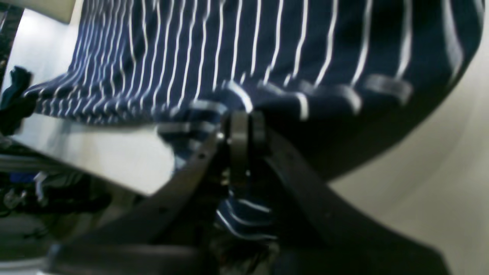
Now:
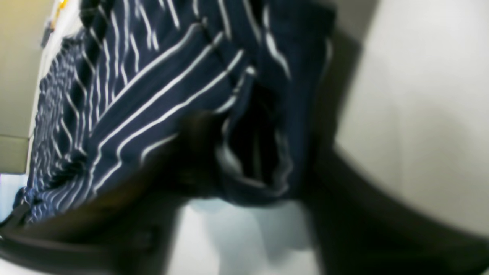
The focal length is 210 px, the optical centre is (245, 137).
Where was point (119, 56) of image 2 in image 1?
out of view
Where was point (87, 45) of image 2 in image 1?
out of view
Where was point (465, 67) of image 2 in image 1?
out of view
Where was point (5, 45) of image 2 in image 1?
out of view
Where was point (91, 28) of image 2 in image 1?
out of view
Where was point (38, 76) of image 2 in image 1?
out of view
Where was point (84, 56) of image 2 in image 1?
out of view
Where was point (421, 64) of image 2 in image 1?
out of view
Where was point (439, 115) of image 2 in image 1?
out of view
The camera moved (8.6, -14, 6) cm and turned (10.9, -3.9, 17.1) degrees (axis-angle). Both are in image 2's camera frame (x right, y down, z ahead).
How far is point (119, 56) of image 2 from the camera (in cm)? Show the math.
Same point in image 1: out of view, so can't triangulate
Estimated depth ≈ 25.8 cm
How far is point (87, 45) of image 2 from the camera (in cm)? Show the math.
Same point in image 1: out of view, so can't triangulate
Estimated depth ≈ 30.5 cm
